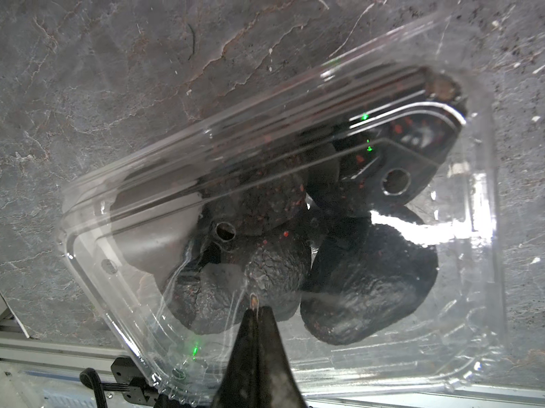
The surface at (504, 59) to the surface at (493, 126), how far in mm? Answer: 34 mm
Say the depth of the surface at (504, 59). (Unit: mm) Answer: 132 mm
How far from the surface at (120, 97) is the surface at (121, 20) in mm? Answer: 47 mm
Tell me if the surface at (121, 20) is nearer to the camera than 300 mm. Answer: Yep
camera distance: the surface at (120, 97) less than the surface at (35, 227)? Answer: Yep
Is it the case that the surface at (507, 256) is closer to the camera than the surface at (493, 126)? Answer: Nope
